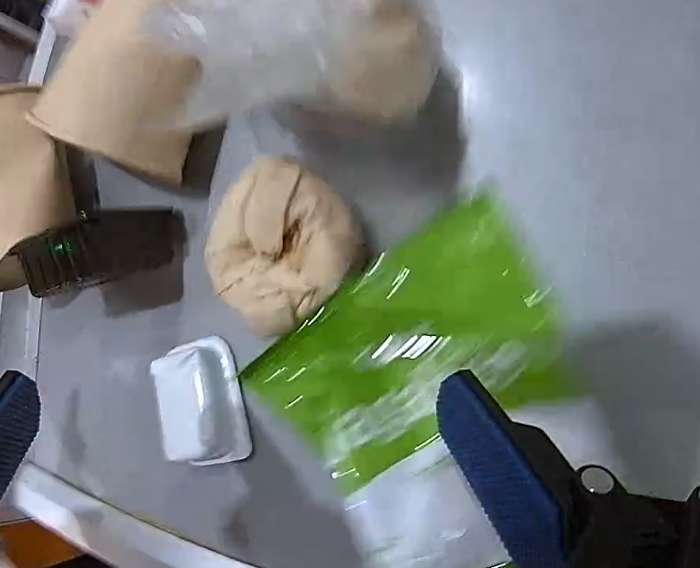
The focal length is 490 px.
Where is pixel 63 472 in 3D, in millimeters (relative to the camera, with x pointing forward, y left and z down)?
(203, 138, 100)

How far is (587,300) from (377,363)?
2.75 inches

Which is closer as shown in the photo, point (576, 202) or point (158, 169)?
point (576, 202)

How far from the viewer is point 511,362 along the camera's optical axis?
132mm

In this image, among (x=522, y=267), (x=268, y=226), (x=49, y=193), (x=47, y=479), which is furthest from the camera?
(x=47, y=479)

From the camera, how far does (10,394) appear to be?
0.084 metres

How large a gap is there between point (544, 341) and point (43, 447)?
23.7 cm

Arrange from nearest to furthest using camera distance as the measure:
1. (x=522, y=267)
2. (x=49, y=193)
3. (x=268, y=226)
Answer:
(x=522, y=267) < (x=268, y=226) < (x=49, y=193)

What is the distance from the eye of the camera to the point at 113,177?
0.211 metres

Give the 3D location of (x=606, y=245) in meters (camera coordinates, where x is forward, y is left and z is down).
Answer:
(0.142, -0.083, -0.010)

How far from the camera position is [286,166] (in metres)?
0.152

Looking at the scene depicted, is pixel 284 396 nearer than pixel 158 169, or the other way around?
pixel 284 396

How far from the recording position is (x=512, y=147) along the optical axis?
0.154 metres

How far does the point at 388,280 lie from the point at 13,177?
0.552 feet

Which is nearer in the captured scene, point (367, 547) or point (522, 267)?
point (522, 267)

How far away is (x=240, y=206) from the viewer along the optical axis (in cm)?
15.5

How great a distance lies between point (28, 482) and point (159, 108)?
20.7 centimetres

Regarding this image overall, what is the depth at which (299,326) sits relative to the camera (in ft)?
0.490

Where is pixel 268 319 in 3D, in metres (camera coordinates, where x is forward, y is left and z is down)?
(0.152, 0.026, 0.011)

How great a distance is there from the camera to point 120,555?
0.179m

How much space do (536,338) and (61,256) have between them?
15.9cm

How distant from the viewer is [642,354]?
134 millimetres

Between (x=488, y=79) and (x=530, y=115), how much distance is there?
2.0 centimetres
